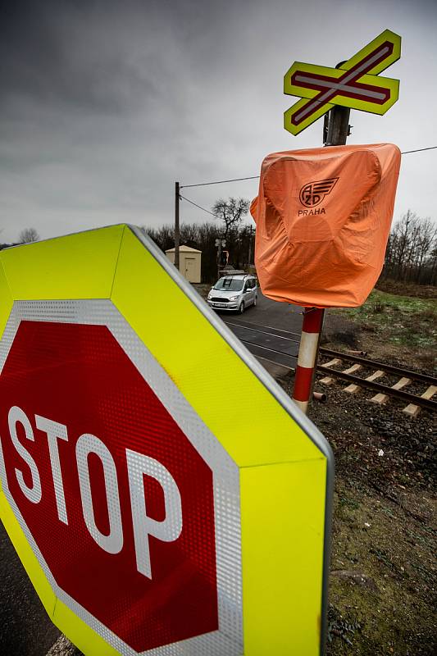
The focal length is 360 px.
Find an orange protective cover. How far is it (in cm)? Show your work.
Pixel: (324, 222)
Edge pixels: (291, 301), (357, 147)
Apparent span = √((357 - 291)² + (301 - 147)²) = 168 px
Actual span ≈ 102.4 cm
Depth = focal length · actual span / apparent span = 360 · 102.4 / 168 = 219.4 cm
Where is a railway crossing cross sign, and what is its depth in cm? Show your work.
Pixel: (343, 84)
Edge pixels: (284, 114), (400, 55)
Apparent span = √((400 - 284)² + (114 - 55)²) = 130 px
Actual span ≈ 87.3 cm
Depth = focal length · actual span / apparent span = 360 · 87.3 / 130 = 241.8 cm
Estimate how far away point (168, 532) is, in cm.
105.0
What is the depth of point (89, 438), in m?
1.127
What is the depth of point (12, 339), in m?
1.230
